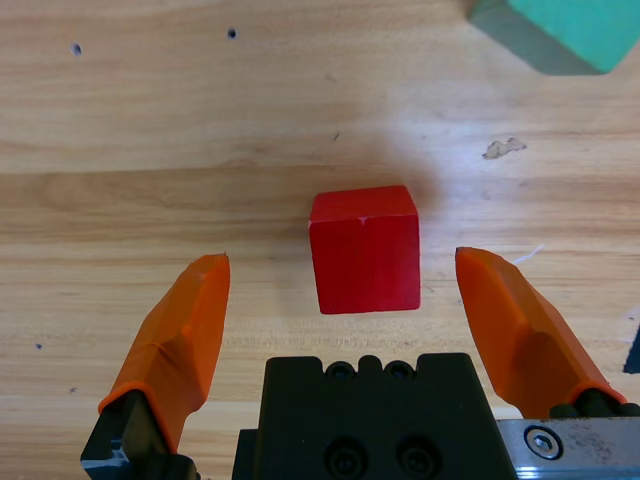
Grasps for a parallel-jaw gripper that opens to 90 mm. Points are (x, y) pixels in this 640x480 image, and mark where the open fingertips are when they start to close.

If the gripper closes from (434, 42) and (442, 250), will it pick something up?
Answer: No

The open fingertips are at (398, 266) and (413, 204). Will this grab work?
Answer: No

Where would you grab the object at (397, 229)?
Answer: [[294, 242], [435, 231]]

